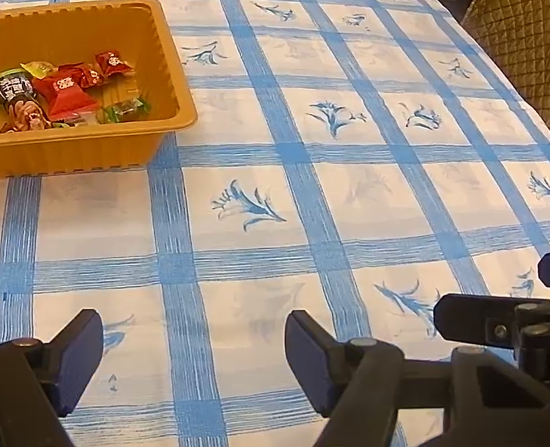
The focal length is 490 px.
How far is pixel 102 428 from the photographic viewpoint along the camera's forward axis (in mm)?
259

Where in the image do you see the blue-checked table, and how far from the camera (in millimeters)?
[340, 152], 458 millimeters

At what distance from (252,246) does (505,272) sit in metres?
0.231

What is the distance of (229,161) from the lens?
420 mm

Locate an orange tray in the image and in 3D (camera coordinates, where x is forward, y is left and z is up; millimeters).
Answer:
(9, 162), at (337, 202, 46)

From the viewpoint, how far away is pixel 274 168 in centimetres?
42.6

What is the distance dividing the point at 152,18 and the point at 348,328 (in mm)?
335

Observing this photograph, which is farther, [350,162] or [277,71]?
[277,71]

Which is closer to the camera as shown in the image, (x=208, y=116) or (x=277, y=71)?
(x=208, y=116)

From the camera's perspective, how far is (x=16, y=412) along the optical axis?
0.066m

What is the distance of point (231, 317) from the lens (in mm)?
327

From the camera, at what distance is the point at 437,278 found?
388 millimetres

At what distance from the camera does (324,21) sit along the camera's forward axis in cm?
63.2

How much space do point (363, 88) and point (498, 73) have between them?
0.891ft

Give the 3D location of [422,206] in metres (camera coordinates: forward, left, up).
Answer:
(0.436, -0.135, 0.014)

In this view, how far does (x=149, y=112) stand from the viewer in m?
0.422

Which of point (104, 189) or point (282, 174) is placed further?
point (282, 174)

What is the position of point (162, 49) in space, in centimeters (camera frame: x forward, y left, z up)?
(40.5, 9.6, 15.2)

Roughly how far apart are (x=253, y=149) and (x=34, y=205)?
0.195m
